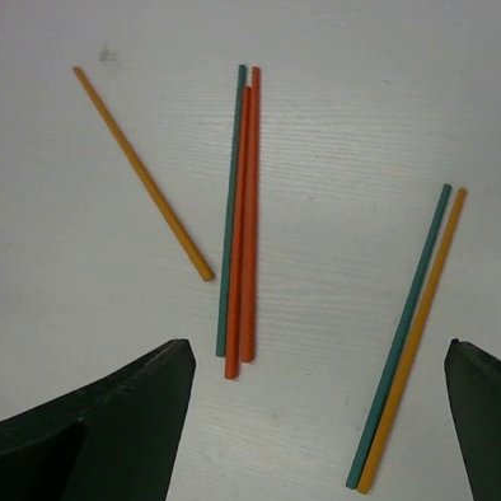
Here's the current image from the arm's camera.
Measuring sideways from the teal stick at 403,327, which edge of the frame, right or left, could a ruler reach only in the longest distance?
left
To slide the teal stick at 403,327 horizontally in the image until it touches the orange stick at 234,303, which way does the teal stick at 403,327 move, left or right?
left
